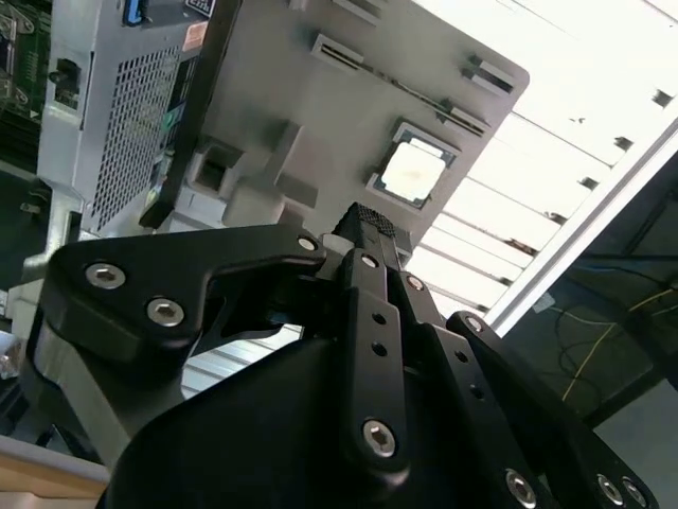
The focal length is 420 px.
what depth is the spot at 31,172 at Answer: 0.36 metres
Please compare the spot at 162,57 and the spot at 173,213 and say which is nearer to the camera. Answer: the spot at 162,57
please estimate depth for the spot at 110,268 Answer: 0.08 metres
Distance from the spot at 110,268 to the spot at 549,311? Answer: 1.58 metres
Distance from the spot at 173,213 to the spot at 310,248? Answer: 0.32 metres
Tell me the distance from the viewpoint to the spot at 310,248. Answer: 0.12 metres
